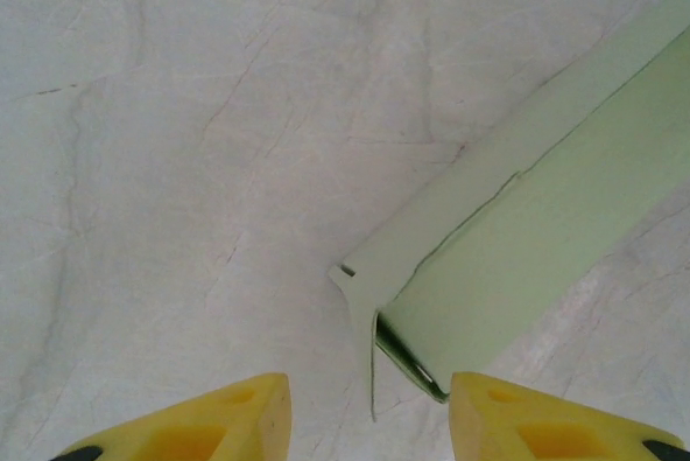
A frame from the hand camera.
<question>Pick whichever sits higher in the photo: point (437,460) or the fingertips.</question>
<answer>the fingertips</answer>
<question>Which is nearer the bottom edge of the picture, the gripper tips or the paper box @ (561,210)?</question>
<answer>the gripper tips</answer>
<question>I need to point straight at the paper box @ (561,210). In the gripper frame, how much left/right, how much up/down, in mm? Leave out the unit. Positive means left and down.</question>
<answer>-100, 25</answer>
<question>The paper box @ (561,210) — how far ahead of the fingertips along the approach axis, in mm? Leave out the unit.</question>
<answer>146</answer>
